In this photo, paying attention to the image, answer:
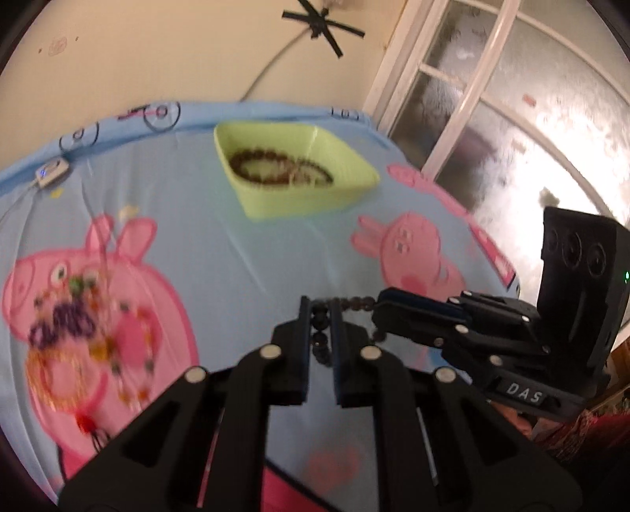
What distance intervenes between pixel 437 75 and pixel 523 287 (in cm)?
58.8

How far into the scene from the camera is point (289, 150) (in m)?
0.338

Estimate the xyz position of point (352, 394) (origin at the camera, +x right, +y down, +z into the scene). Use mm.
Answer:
(10, 44, 64)

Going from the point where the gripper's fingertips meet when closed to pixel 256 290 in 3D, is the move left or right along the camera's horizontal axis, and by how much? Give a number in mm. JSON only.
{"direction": "left", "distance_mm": 49}

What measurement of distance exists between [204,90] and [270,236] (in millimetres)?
338

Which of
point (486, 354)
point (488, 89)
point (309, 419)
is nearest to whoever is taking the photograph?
point (486, 354)

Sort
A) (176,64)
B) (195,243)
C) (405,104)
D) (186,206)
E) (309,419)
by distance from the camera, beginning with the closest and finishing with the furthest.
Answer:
(309,419)
(195,243)
(186,206)
(176,64)
(405,104)

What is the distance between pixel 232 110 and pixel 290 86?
15.4 centimetres

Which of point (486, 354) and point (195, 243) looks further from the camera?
point (195, 243)

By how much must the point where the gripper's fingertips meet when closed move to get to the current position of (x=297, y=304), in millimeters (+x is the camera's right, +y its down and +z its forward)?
(-16, 9, 62)

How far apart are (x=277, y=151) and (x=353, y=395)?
1.088ft

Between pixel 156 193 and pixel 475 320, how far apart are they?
318 millimetres

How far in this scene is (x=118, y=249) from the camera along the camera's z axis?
0.165 metres

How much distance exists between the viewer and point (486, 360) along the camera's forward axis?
0.082 metres

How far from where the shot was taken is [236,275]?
7.56 inches

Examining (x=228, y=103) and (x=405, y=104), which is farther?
(x=405, y=104)

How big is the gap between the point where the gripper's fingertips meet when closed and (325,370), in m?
0.062

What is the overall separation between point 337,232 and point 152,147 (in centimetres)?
30.4

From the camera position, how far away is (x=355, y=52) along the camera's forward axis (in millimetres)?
448

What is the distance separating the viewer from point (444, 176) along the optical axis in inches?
21.35

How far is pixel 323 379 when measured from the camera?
156 millimetres

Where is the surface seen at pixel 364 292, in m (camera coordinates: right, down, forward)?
(0.043, 0.039, 0.221)

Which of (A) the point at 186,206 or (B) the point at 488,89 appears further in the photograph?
(B) the point at 488,89

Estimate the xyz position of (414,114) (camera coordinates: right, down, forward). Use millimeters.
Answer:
(271, -381, 564)

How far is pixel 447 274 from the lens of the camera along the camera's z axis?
27.9cm

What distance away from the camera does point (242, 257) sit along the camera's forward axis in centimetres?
20.6

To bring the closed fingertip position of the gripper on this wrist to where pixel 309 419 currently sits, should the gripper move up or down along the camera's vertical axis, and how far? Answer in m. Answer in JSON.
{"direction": "down", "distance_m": 0.078}
